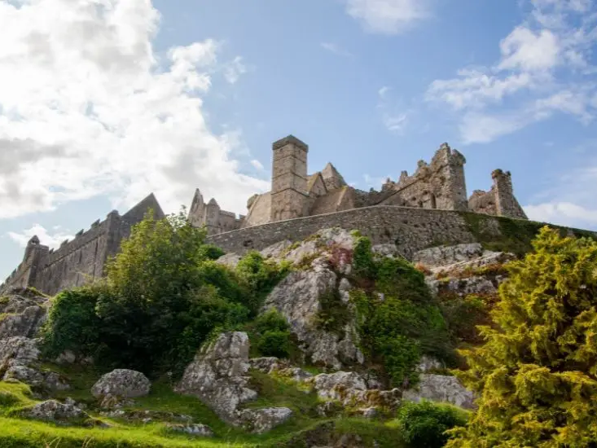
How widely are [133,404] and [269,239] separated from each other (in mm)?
17002

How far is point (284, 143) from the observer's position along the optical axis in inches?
1780

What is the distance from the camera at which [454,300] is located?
27211mm

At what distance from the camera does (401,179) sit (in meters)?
48.2

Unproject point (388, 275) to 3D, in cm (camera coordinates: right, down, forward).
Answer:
(416, 240, 2847)

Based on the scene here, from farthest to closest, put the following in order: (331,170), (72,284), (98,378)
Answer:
1. (331,170)
2. (72,284)
3. (98,378)

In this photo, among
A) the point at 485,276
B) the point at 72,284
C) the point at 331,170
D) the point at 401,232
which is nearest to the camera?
the point at 485,276

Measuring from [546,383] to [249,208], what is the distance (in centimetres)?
4218

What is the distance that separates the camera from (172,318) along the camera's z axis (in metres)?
24.0

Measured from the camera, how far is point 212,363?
21.6m

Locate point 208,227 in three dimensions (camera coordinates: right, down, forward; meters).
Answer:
(-7.98, 0.33, 54.51)

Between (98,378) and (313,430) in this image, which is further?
(98,378)

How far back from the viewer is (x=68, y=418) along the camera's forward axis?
1692 centimetres

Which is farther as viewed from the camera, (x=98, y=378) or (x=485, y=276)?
(x=485, y=276)

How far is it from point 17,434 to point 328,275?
50.2 ft

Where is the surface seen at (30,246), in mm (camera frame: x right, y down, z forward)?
(-23952, 2003, 54671)

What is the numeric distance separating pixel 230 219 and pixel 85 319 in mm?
32968

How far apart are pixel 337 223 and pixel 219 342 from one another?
13.8 metres

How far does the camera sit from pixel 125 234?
42.6m

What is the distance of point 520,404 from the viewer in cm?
1422

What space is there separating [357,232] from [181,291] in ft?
32.1

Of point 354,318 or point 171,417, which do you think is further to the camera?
point 354,318

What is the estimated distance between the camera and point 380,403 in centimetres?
1881
